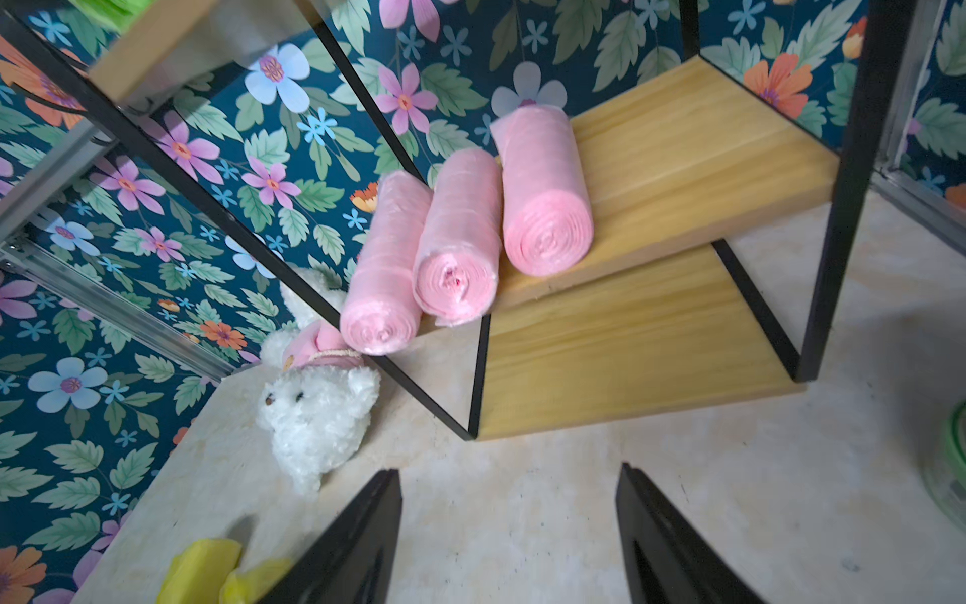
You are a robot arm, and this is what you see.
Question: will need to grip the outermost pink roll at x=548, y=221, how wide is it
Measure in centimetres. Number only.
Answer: 4.3

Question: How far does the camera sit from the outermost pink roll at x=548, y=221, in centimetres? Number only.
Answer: 16.9

